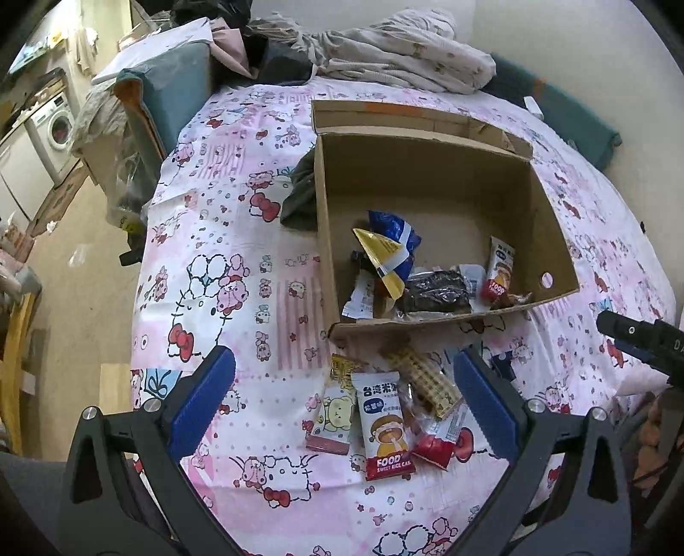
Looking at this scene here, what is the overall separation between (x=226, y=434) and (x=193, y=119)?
66.1 cm

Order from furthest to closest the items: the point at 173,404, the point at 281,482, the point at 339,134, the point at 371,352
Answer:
the point at 371,352 > the point at 339,134 > the point at 281,482 > the point at 173,404

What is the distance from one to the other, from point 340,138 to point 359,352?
0.211m

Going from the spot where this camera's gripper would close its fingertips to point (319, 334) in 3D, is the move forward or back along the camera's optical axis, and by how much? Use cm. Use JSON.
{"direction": "forward", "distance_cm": 12.8}

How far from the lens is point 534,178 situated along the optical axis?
260mm

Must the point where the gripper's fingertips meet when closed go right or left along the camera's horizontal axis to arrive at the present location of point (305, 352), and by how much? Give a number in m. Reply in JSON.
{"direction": "left", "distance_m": 0.037}

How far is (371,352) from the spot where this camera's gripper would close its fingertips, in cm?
13.3

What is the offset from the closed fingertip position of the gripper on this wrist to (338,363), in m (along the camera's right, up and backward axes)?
(-0.004, -0.049, -0.108)

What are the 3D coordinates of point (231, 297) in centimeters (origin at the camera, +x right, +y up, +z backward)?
(-12.2, -2.6, -26.9)

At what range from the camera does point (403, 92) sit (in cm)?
70.4

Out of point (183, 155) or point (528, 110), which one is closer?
point (183, 155)

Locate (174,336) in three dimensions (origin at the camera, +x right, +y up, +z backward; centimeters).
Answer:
(-18.5, -6.8, -23.9)

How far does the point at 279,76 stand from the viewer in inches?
26.23

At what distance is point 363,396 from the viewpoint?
0.682ft

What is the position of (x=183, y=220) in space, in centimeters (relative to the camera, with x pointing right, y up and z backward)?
(-23.6, 8.0, -33.2)

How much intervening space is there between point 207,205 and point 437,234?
326 millimetres

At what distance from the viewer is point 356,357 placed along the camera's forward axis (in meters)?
0.249

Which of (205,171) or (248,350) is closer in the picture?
(248,350)

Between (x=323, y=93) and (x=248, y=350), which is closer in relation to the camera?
(x=248, y=350)

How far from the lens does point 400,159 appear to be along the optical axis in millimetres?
266

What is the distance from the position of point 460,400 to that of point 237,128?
585mm

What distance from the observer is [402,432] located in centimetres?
19.0

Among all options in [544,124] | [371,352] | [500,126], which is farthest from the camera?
[544,124]

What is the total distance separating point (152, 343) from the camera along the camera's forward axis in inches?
9.14

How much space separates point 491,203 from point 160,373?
0.487m

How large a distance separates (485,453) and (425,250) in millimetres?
244

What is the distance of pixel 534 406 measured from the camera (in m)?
0.059
